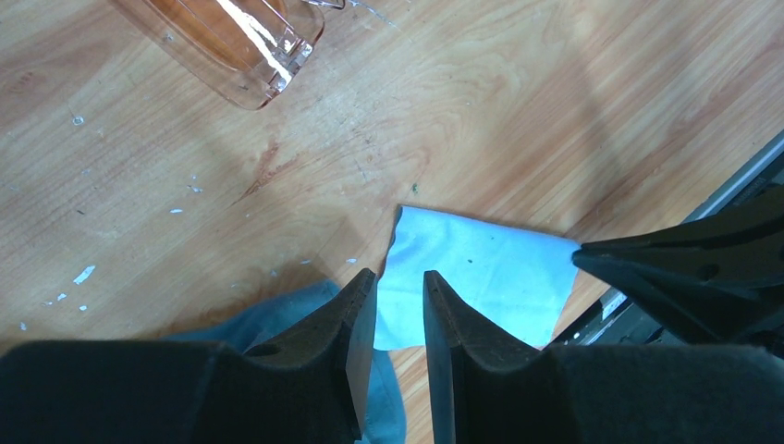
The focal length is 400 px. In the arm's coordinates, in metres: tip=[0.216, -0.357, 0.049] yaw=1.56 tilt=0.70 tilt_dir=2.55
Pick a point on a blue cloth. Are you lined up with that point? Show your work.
Blue cloth: pixel (275, 314)
Spot straight below the gripper: (362, 242)
Offset right in the picture ≈ -0.042 m
Offset up in the picture ≈ -0.019 m
Picture right, in the arm's axes = (cos(yaw), sin(yaw)) = (cos(1.56), sin(1.56)) = (0.011, 1.000)
Picture up, in the arm's axes = (-sin(yaw), cos(yaw)) = (-1.000, 0.011)
Move = offset right × picture right + offset up × picture up = -0.042 × (0.011, 1.000) + (-0.019) × (-1.000, 0.011) = (0.019, -0.042) m
Target = tip + move = (0.216, -0.357) + (0.019, -0.042) = (0.235, -0.399) m
Length of the move = √(0.019² + (-0.042)²) = 0.046 m
Lined up (within 0.02 m)? 0.046 ≥ 0.02, so no
